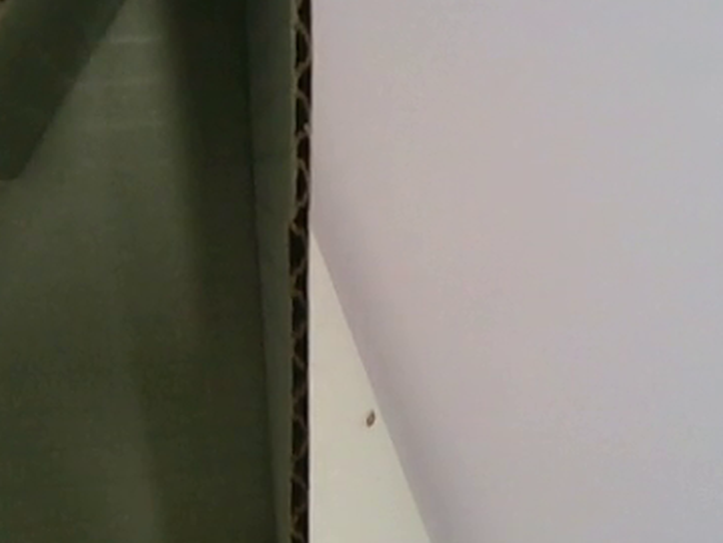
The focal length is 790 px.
### Is the spot at column 541, row 405 less than 8.3 inches from the camera?
(a) Yes
(b) No
b

### Distance of the spot at column 557, row 449 from the lens?
(a) 24.3 inches
(b) 12.0 inches
(c) 8.5 inches
(d) 17.1 inches
d

### how far is the spot at column 479, row 409 from the spot at column 541, row 405 in real life
(a) 1.9 inches
(b) 0.9 inches
(c) 2.8 inches
(d) 1.3 inches
d

